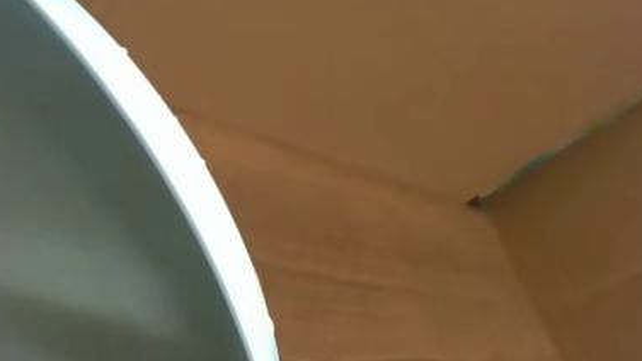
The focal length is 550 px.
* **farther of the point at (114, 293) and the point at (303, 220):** point at (303, 220)
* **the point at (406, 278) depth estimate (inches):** 25.4
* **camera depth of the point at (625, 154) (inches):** 29.6
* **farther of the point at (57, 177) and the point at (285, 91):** point at (285, 91)
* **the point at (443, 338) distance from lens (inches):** 24.5
